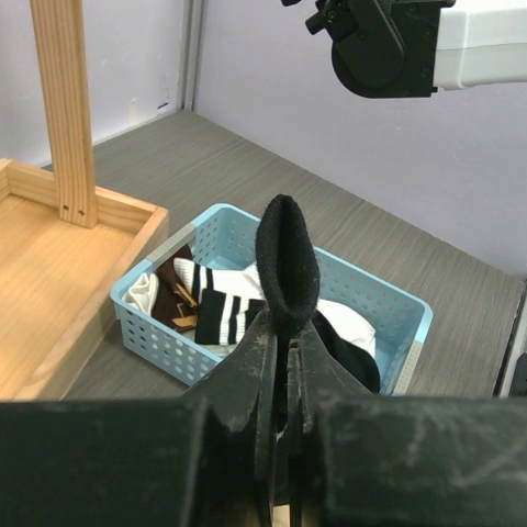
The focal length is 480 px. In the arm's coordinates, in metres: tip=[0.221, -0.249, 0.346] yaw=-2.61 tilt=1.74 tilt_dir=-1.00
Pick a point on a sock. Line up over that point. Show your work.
Sock: at (228, 312)
Where the gripper would land: (280, 323)
Offset right in the image ≈ -0.012 m
Offset up in the image ≈ 0.264 m
Image right, in the arm's axes = (cos(yaw), sin(yaw)) = (cos(-2.61), sin(-2.61)) = (-0.862, -0.507)
Image up, in the arm's axes = (-sin(yaw), cos(yaw)) = (0.507, -0.862)
Move = offset right × image right + offset up × image up = -0.012 × (-0.862, -0.507) + 0.264 × (0.507, -0.862) = (0.144, -0.221) m
New position = tip + move = (0.221, -0.249) + (0.144, -0.221) = (0.365, -0.470) m
Distance to move = √(0.144² + (-0.221)²) = 0.264 m
Already lined up (within 0.02 m)? 0.264 ≥ 0.02, so no
